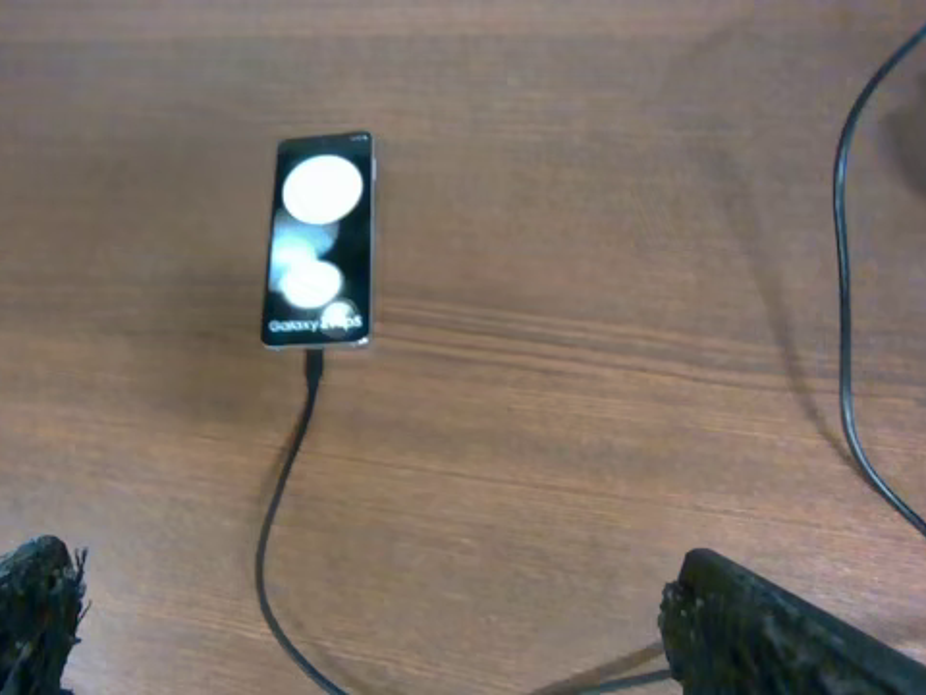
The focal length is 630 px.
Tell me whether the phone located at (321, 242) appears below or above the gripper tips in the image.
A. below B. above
B
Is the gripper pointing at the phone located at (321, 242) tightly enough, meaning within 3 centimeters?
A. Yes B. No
B
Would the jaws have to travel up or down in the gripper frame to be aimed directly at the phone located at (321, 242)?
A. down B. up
A
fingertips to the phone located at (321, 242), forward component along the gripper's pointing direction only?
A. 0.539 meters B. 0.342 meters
B
